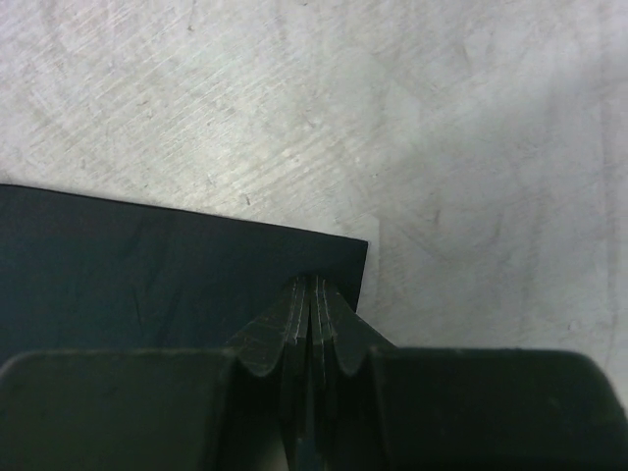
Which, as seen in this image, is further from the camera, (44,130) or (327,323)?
(44,130)

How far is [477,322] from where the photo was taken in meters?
0.147

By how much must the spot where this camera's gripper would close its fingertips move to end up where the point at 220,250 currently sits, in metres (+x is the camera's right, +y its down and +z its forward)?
(-0.034, -0.012, 0.007)

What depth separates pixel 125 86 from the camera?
0.152 m

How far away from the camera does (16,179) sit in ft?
0.539

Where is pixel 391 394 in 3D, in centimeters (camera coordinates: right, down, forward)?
(0.6, 1.3, 3.1)

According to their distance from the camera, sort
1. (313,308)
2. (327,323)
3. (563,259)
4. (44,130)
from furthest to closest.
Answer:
(44,130)
(563,259)
(313,308)
(327,323)

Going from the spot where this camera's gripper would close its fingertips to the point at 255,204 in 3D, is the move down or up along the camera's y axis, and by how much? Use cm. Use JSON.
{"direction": "up", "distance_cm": 3.0}

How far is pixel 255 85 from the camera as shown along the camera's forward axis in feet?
0.476

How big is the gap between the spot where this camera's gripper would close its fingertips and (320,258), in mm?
11

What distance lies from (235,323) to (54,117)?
0.372 ft

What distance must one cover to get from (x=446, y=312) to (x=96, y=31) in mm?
175

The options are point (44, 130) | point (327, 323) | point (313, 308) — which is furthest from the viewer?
point (44, 130)

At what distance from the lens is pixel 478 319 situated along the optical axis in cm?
14.6

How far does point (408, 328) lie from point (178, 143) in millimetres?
116

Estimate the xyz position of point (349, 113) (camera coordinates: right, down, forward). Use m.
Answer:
(0.014, -0.044, 0.142)

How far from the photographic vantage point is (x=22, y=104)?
0.521 feet

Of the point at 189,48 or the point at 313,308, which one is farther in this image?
the point at 189,48

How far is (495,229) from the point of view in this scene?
141 mm

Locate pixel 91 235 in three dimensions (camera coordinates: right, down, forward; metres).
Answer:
(-0.093, 0.000, 0.163)

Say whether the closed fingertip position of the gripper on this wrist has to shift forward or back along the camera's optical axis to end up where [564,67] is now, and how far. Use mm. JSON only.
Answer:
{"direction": "back", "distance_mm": 19}

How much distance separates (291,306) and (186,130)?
86 mm

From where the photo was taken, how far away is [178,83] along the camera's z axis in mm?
149

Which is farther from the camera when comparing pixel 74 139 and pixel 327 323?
pixel 74 139

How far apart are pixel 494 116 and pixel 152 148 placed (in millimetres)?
130

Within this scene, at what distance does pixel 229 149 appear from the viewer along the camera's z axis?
0.491ft
